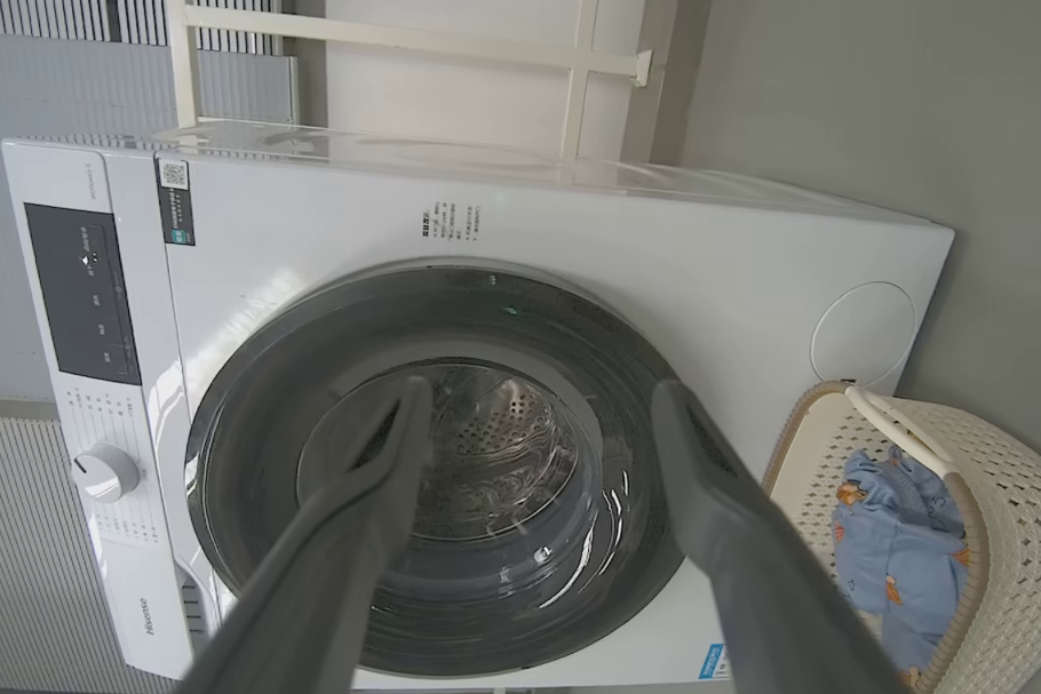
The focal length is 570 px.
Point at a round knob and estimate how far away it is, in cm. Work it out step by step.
Position in the image: (106, 475)
Edges: (83, 451), (125, 493)
Apparent size = √((125 − 83)² + (493 − 451)²) = 59 px
Actual size ≈ 5.2 cm
Distance from the camera = focal length × actual size / apparent size = 570 × 5.2 / 59 = 50.2 cm
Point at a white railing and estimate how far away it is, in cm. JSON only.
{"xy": [574, 57], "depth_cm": 104.2}
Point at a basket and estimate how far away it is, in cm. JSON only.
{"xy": [1032, 518], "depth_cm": 34.5}
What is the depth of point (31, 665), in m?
1.419
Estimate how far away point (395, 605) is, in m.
0.576
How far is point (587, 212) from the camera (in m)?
0.445
